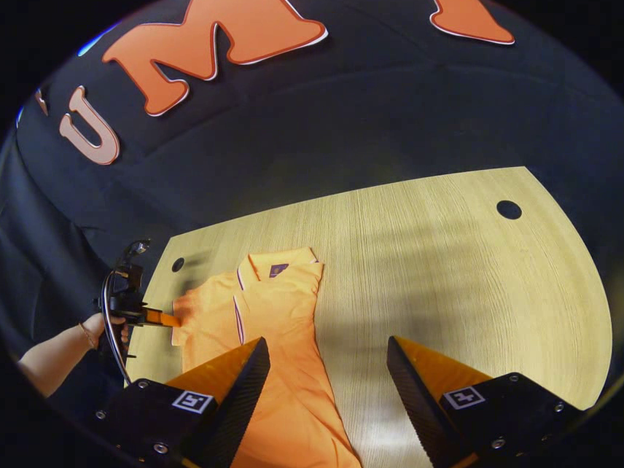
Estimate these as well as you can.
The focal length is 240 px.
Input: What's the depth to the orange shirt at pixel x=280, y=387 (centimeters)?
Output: 28 cm
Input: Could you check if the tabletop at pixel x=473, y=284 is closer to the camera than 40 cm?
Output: Yep
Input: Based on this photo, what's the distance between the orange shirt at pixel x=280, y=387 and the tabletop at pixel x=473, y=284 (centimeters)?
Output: 34 cm
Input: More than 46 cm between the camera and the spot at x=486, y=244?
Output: Nope
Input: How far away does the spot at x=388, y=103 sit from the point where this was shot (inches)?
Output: 13 in
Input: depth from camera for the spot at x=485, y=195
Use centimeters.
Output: 39 cm
